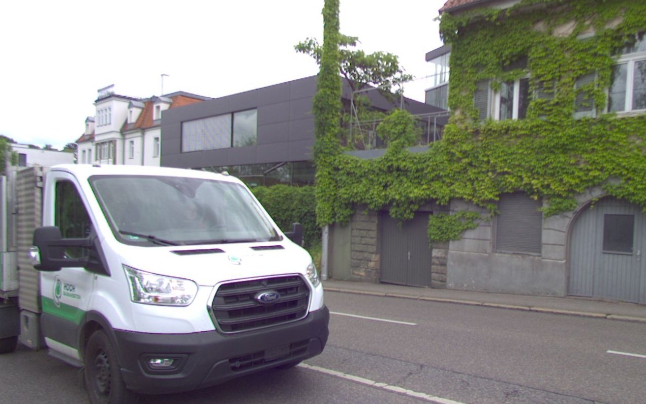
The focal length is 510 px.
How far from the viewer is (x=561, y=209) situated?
10743 mm

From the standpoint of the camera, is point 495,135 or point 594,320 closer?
point 594,320

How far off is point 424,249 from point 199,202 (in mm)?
8553

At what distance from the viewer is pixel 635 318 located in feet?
26.9

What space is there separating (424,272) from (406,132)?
3876mm

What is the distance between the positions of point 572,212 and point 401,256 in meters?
5.09

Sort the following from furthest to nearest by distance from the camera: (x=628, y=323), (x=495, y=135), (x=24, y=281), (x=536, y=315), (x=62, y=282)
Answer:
(x=495, y=135) > (x=536, y=315) > (x=628, y=323) > (x=24, y=281) > (x=62, y=282)

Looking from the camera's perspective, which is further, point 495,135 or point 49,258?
point 495,135

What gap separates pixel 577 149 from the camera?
34.4ft

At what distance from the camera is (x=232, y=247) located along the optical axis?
5623 mm

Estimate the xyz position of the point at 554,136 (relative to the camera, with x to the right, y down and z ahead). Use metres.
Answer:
(5.16, -1.43, 10.87)

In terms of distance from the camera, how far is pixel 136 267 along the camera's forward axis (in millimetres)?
4712

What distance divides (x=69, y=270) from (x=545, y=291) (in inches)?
377

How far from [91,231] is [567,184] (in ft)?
30.6

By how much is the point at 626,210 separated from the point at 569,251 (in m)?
1.45

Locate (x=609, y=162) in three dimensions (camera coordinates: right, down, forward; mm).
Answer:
(5921, -810, 9948)

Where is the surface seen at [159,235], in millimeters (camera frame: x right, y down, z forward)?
(-1659, 348, 5441)

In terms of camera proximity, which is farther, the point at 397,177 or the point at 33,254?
the point at 397,177

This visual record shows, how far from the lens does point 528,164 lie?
442 inches

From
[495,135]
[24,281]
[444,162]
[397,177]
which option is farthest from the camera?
[397,177]

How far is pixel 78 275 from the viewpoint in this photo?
4704mm

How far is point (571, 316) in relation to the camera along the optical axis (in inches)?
345

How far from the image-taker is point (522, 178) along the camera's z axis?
11.4m
